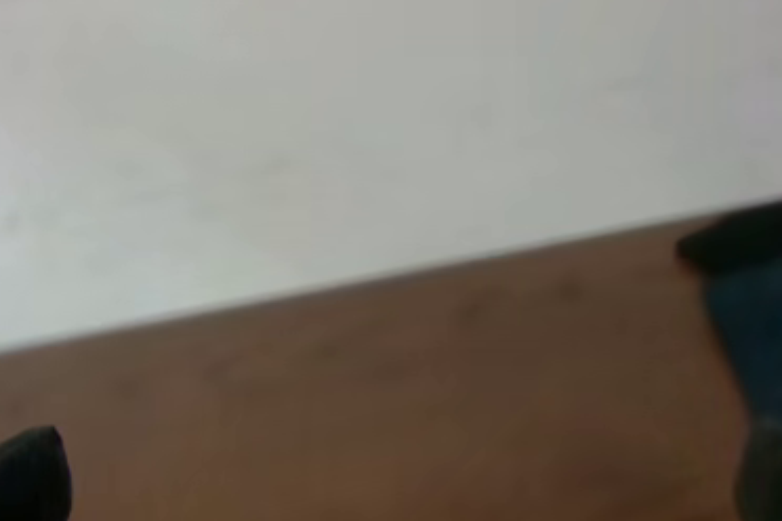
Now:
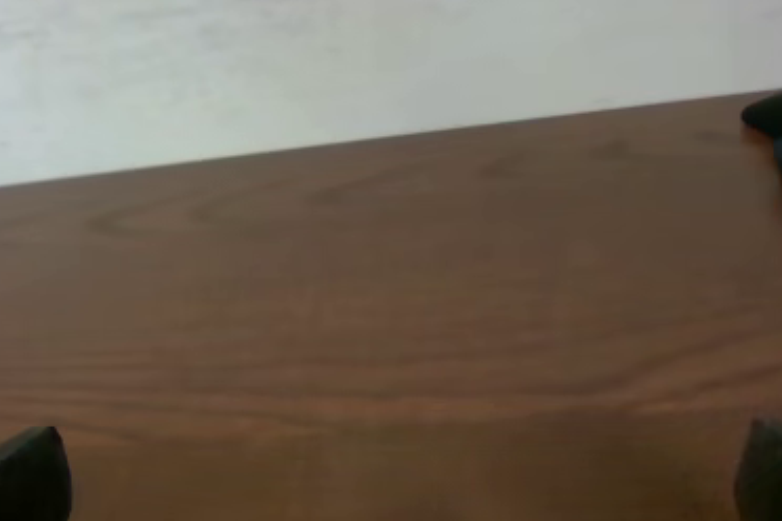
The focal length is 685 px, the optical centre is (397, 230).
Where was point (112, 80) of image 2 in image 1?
[119, 253]
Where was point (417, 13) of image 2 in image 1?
[389, 180]
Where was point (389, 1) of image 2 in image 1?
[364, 172]
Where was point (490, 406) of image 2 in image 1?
out of view
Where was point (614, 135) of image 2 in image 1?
[570, 272]
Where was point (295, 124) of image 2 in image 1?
[287, 277]
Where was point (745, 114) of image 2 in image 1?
[678, 248]
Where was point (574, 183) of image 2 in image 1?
[539, 327]
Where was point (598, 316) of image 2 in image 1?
[569, 470]
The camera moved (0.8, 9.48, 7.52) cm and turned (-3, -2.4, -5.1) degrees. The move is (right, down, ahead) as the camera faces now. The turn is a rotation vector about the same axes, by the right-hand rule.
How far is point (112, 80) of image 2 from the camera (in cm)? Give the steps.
In image 1: (119, 253)
Lens distortion: small
Corrected for the turn = (119, 253) rotated by (3, 2.4, 5.1) degrees = (152, 194)
Shift in y = 194 − 80 = 114 px
Pixels from centre = 194 − 230 = -36 px
Depth = (focal length × move down − pixels from centre × move ahead) ÷ shift = (685 × 9.48 − (-36) × 7.52) ÷ 114 = (6493.8 − (-270.72)) ÷ 114 = 6764.52 ÷ 114 = 59.3 cm
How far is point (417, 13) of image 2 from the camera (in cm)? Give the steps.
In image 1: (389, 180)
Lens distortion: small
Corrected for the turn = (389, 180) rotated by (3, 2.4, 5.1) degrees = (424, 145)
Shift in y = 145 − 13 = 132 px
Pixels from centre = 145 − 230 = -85 px
Depth = (focal length × move down − pixels from centre × move ahead) ÷ shift = (685 × 9.48 − (-85) × 7.52) ÷ 132 = (6493.8 − (-639.2)) ÷ 132 = 7133 ÷ 132 = 54.0 cm
